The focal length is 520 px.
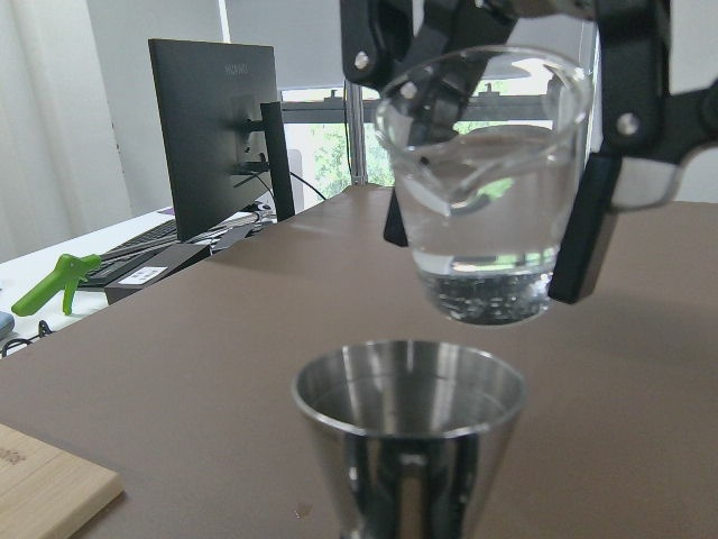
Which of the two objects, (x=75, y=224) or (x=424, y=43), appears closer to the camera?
(x=424, y=43)

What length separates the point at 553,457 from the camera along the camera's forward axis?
1.323 ft

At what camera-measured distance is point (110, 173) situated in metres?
2.26

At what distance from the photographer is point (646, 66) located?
0.12 meters

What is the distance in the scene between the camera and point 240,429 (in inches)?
18.05

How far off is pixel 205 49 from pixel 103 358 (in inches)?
23.36

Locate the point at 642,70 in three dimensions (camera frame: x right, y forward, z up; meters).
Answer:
(0.065, 0.119, 0.046)

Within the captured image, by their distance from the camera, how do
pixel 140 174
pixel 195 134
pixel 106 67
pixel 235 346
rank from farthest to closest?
pixel 140 174
pixel 106 67
pixel 195 134
pixel 235 346

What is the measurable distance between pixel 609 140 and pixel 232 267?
763 millimetres

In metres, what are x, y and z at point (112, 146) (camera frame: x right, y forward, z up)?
(-1.042, 2.199, 0.531)

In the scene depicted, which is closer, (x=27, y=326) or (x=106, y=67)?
(x=27, y=326)

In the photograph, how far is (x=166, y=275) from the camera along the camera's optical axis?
0.93 metres

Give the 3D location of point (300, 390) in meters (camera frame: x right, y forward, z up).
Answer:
(-0.034, 0.295, -0.067)

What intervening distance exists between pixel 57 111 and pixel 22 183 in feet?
1.15

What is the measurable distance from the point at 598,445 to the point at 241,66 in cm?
96.1

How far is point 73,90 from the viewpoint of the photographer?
2163 mm

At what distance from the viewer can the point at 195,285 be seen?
777mm

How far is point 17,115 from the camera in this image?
218.3 cm

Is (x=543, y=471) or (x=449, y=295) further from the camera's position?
(x=543, y=471)

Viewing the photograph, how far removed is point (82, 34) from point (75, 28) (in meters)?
0.04

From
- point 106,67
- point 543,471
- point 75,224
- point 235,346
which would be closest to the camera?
point 543,471

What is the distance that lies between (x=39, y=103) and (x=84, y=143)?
263mm

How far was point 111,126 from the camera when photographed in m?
2.16
